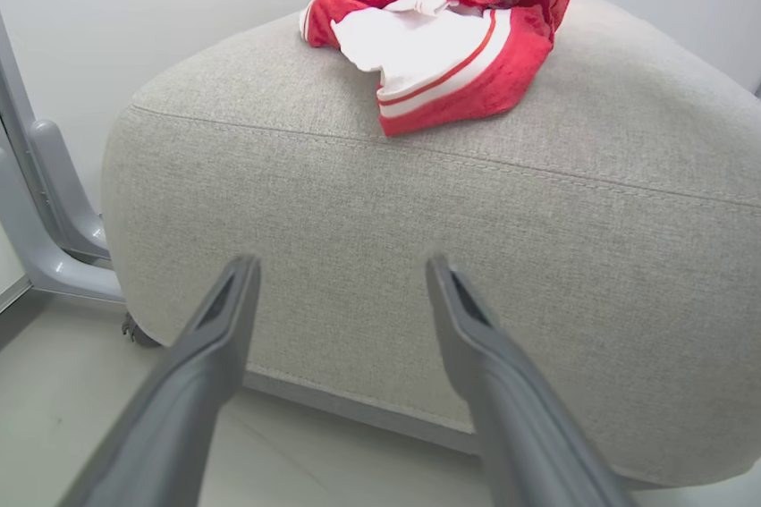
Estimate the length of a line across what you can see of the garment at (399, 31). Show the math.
Actual size ≈ 19.8 cm
Edge pixels: (301, 31), (554, 31)
Size in the image = 554 − 301 = 253 px
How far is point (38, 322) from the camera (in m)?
0.59
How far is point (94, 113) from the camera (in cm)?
61.0
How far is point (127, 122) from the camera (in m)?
0.34
